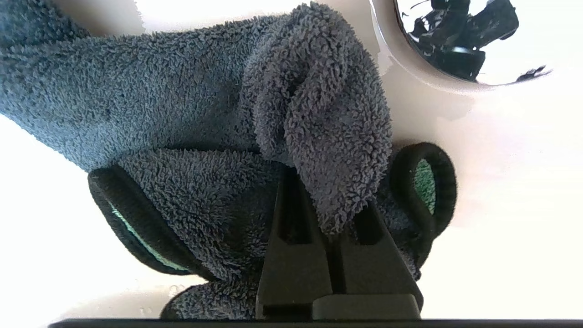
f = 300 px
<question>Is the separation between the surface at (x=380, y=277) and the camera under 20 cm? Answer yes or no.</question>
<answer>yes</answer>
